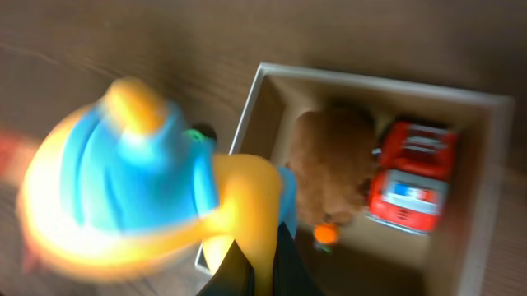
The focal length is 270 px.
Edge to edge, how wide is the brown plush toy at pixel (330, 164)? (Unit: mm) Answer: Roughly 76 millimeters.
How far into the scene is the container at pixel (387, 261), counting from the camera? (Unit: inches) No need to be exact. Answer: The container at pixel (387, 261) sits about 10 inches away.
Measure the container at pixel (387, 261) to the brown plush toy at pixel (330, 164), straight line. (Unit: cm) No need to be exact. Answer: 12 centimeters
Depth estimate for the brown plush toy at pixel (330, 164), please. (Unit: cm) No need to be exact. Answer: Roughly 24 centimeters from the viewpoint.
